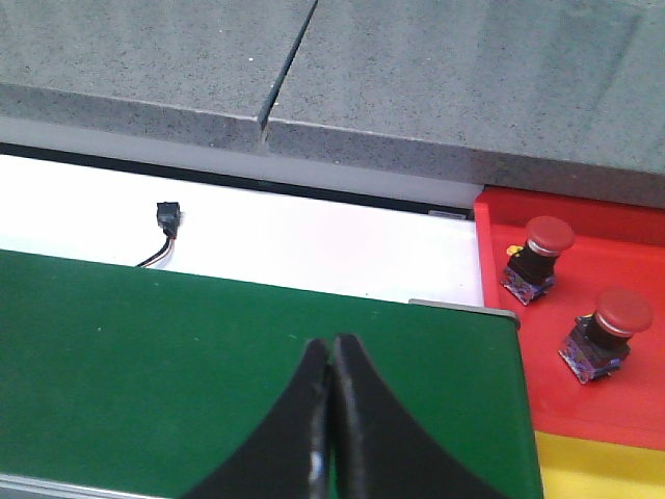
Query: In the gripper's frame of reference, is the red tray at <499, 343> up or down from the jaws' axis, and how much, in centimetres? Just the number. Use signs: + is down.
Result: 12.0
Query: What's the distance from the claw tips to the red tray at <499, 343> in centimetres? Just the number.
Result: 26.4
